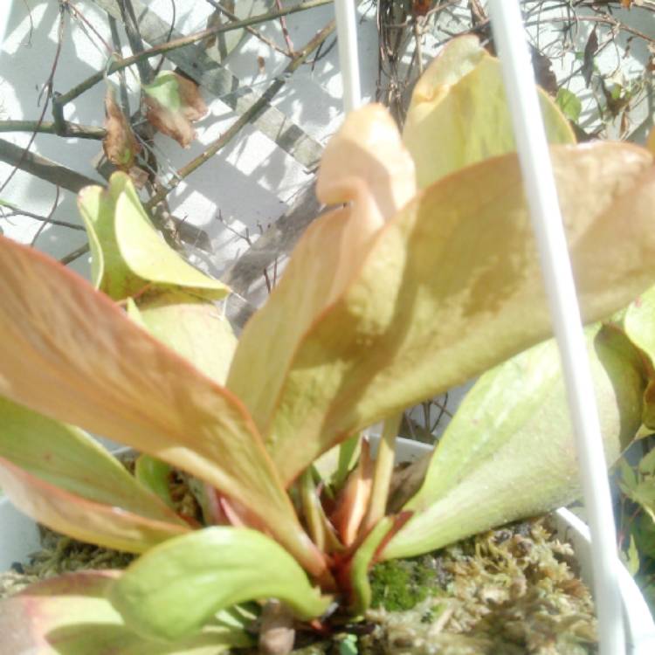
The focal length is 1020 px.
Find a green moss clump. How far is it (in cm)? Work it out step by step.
Pixel: (405, 582)
Opposite edges: (372, 591), (444, 572)
Size in pixels = √((444 − 372)² + (591 − 572)²) = 74 px
Physical size ≈ 2.5 cm
Depth = focal length × physical size ÷ size in pixels = 1020 × 2.5 ÷ 74 = 34.5 cm
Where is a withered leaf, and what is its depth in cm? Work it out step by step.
Pixel: (119, 135)
Opposite edges: (108, 88), (127, 170)
Size in pixels = √((127 − 108)² + (170 − 88)²) = 84 px
Physical size ≈ 5.4 cm
Depth = focal length × physical size ÷ size in pixels = 1020 × 5.4 ÷ 84 = 65.6 cm
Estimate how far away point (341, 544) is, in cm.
33.3
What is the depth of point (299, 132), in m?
0.709
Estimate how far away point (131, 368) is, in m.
0.282
